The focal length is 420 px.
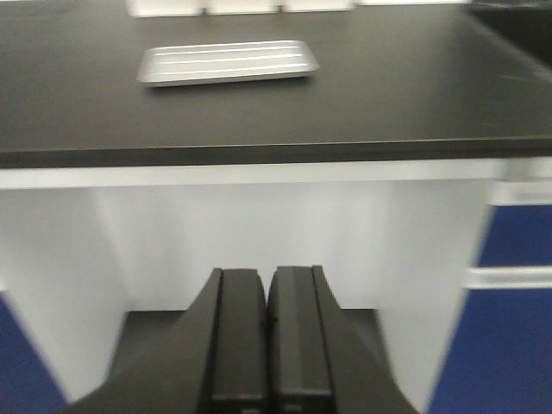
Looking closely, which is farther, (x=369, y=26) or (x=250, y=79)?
(x=369, y=26)

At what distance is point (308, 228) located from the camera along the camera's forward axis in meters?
1.016

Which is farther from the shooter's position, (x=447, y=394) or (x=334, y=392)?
(x=447, y=394)

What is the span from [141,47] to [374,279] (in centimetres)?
78.7

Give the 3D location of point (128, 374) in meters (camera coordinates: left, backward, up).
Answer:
(0.024, -0.073, -0.032)

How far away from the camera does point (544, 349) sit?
68.3cm

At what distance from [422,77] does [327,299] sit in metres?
0.556

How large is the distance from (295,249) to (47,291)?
0.549 m

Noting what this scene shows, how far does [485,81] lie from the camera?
0.563 meters

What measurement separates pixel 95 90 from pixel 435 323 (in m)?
0.646

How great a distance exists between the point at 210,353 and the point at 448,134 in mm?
443

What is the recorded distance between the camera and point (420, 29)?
2.503 ft

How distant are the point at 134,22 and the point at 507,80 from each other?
2.285 feet

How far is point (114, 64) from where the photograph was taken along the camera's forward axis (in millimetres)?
676

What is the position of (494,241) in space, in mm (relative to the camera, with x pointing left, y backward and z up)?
(-297, -558, -70)

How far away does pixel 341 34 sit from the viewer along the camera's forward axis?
76.8cm

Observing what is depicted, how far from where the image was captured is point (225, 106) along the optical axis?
535 mm

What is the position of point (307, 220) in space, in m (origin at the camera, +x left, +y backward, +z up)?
(-0.098, -1.002, -0.076)

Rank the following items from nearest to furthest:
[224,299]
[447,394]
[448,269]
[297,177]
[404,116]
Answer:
1. [224,299]
2. [297,177]
3. [404,116]
4. [448,269]
5. [447,394]

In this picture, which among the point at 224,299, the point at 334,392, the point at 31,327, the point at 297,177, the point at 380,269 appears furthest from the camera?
the point at 380,269

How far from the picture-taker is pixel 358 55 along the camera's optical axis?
66.8cm

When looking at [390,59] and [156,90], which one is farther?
[390,59]

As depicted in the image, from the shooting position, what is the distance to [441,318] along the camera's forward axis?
2.282 feet
